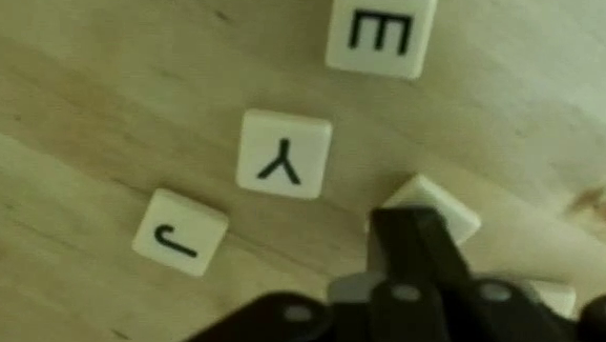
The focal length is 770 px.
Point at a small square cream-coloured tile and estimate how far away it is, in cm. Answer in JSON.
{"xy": [184, 228], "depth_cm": 17.9}
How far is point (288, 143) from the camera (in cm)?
16.3
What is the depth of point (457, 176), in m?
0.168
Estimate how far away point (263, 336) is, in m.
0.113
